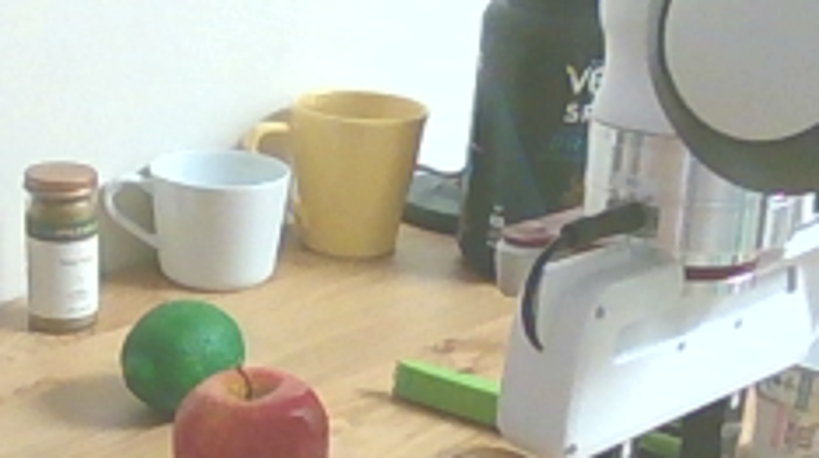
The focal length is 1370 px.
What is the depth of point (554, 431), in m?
0.54
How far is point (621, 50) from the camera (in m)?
0.55
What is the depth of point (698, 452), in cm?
64.8
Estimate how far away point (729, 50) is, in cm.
41.3
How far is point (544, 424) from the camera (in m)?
0.54
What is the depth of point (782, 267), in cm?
61.8
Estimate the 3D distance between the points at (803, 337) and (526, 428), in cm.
18.2
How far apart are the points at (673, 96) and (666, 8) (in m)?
0.03
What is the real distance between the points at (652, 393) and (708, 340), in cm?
4.1
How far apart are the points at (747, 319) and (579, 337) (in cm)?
12.3
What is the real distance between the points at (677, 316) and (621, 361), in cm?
4.2
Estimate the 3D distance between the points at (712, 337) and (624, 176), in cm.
8.9
